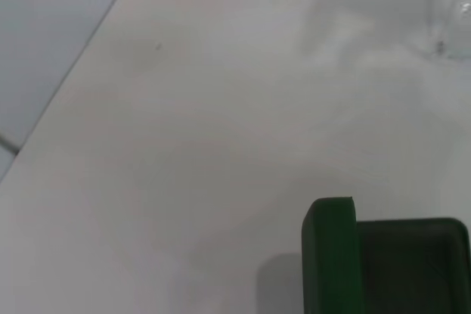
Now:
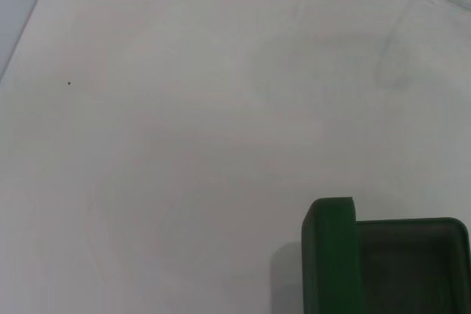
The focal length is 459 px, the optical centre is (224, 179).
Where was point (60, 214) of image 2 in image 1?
[136, 164]
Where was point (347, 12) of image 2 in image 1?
[435, 12]
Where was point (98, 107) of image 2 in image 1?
[183, 72]
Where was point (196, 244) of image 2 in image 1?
[266, 206]
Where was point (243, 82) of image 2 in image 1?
[327, 64]
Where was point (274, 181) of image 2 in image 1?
[348, 158]
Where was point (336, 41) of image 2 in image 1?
[422, 37]
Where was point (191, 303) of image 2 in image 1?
[255, 258]
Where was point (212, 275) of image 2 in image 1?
[279, 236]
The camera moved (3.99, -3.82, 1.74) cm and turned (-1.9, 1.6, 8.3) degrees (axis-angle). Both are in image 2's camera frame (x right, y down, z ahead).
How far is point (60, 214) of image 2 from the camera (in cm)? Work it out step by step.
Same point in image 1: (136, 164)
Lens distortion: small
Corrected for the turn = (136, 164) rotated by (1.9, -1.6, -8.3) degrees = (120, 163)
Shift in x = 120 - 60 = 60 px
Pixels from centre = 120 - 224 = -104 px
Depth = (focal length × move right - pixels from centre × move ahead) / shift = (459 × 3.99 - (-104) × 1.74) / 60 = (1831.41 - (-180.96)) / 60 = 2012.37 / 60 = 33.5 cm
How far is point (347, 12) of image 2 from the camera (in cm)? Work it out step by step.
Same point in image 1: (435, 12)
Lens distortion: small
Corrected for the turn = (435, 12) rotated by (1.9, -1.6, -8.3) degrees = (395, -31)
Shift in x = 395 - 347 = 48 px
Pixels from centre = 395 - 224 = 171 px
Depth = (focal length × move right - pixels from centre × move ahead) / shift = (459 × 3.99 - 171 × 1.74) / 48 = (1831.41 - 297.54) / 48 = 1533.87 / 48 = 32.0 cm
